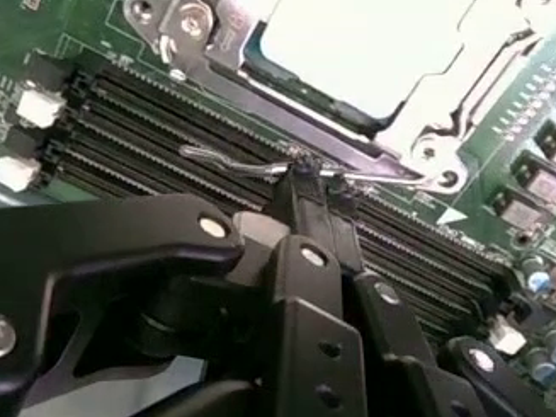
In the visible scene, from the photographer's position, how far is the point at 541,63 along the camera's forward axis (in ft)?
0.577

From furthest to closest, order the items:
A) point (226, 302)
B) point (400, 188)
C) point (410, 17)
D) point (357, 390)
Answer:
point (400, 188)
point (410, 17)
point (226, 302)
point (357, 390)

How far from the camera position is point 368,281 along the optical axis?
124 millimetres

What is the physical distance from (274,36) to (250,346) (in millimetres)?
88

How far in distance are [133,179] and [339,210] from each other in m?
0.068

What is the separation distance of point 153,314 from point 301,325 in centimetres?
2.5

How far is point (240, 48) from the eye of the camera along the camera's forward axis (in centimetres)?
16.8

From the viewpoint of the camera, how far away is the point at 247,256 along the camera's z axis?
0.389 ft

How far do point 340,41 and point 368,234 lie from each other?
0.060 metres

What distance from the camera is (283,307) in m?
0.097

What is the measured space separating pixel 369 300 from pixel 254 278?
0.069 ft

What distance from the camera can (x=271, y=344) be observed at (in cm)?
9.1

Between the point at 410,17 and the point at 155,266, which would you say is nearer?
the point at 155,266

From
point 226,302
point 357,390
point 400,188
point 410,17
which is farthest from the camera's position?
point 400,188

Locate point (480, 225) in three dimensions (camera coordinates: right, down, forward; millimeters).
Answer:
(59, 5, 200)

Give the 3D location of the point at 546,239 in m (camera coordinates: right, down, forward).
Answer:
(0.080, 0.009, 0.202)

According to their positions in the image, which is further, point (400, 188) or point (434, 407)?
point (400, 188)

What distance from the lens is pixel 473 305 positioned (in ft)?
0.689

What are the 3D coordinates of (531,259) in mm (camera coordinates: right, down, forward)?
(76, 16, 205)

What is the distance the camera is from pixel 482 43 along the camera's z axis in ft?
0.551

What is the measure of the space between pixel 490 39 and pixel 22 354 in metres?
0.137

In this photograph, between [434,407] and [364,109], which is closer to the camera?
[434,407]

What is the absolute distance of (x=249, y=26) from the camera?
0.541 feet
